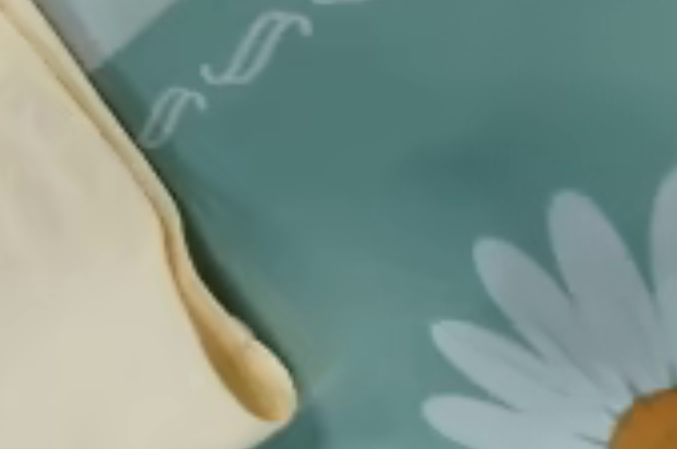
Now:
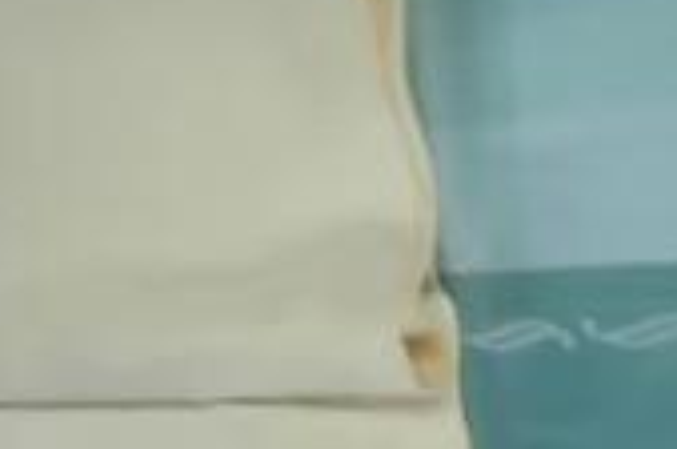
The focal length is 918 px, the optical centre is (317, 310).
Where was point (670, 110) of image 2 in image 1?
out of view
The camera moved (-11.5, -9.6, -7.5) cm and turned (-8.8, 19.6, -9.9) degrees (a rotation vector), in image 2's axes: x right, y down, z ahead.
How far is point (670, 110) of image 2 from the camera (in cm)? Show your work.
Same point in image 1: out of view, so can't triangulate
Depth ≈ 21.1 cm
